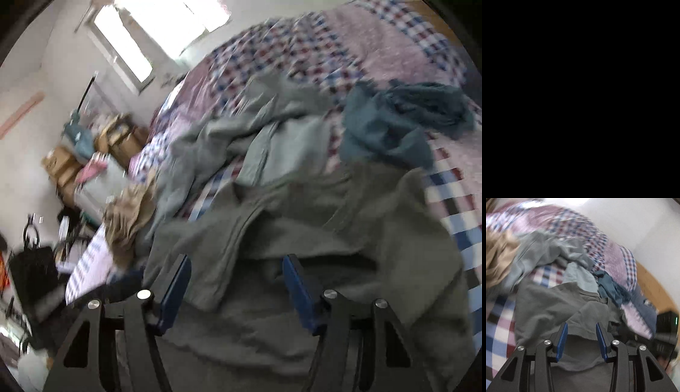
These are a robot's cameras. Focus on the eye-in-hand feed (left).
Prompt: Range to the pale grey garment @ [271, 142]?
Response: About 34.0 centimetres from the camera.

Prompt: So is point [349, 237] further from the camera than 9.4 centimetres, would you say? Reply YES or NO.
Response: YES

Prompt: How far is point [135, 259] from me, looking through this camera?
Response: It's 35.5 centimetres away.

